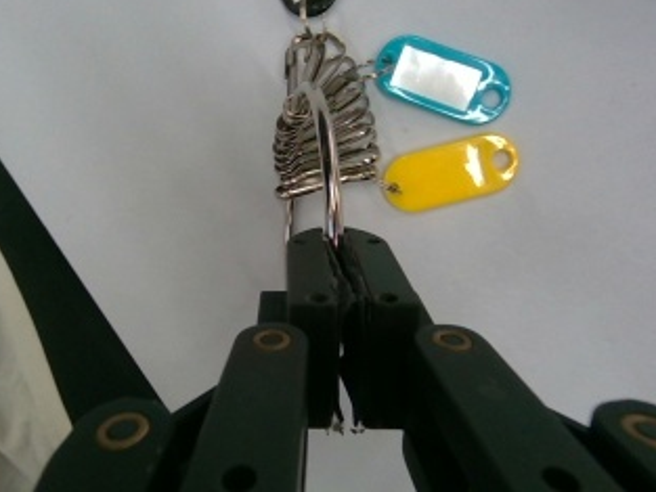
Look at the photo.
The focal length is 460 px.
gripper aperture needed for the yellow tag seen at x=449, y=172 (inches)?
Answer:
0.9
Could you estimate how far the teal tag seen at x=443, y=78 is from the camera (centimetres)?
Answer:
16.0
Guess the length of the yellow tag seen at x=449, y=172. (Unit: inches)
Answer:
1.9
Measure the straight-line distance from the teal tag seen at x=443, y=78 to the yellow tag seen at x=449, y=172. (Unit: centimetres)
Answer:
3.3
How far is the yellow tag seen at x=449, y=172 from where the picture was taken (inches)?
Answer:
6.5
